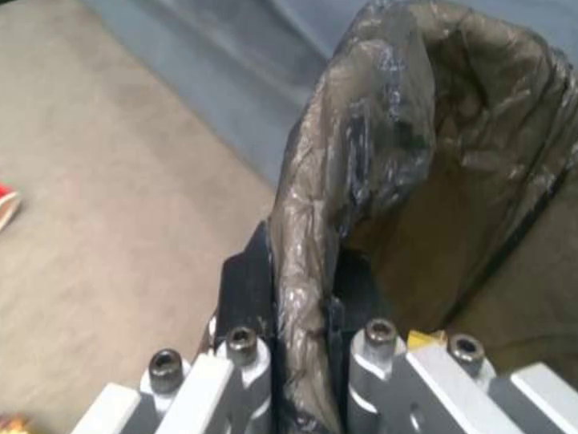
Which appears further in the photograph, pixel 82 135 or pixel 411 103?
pixel 82 135

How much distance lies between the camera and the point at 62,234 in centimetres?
62.0

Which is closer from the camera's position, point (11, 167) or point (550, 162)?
point (550, 162)

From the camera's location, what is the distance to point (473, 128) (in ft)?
0.619

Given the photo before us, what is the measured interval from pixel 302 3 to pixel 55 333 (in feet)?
1.504

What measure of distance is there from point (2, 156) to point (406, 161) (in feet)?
2.809

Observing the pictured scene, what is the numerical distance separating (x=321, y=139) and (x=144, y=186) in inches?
25.35

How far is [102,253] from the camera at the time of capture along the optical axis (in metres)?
0.602

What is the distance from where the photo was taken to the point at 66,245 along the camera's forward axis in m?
0.606

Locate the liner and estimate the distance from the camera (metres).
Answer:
(351, 126), 0.123 metres

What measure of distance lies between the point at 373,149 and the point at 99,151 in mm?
752

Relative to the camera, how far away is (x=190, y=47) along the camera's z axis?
74.3cm

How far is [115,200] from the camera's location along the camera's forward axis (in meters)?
0.675

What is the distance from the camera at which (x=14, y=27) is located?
1052 mm

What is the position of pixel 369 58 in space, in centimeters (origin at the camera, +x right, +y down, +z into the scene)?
(2.6, -3.9, 13.3)

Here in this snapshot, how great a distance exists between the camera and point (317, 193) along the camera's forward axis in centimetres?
11.7

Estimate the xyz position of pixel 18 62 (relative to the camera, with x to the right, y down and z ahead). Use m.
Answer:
(-0.682, -0.293, 0.944)

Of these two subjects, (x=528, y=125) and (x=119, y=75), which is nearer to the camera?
(x=528, y=125)
